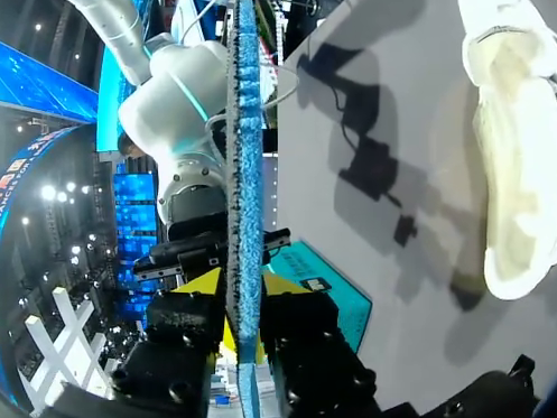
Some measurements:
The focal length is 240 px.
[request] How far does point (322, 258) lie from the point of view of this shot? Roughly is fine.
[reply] 603 millimeters
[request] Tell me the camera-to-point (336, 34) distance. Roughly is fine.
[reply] 418 millimeters
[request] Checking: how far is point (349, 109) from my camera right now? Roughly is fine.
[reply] 438 millimeters
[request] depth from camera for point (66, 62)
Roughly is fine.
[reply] 2613 millimeters
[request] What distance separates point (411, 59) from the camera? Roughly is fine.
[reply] 255 millimeters
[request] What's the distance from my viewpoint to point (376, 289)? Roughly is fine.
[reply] 393 millimeters
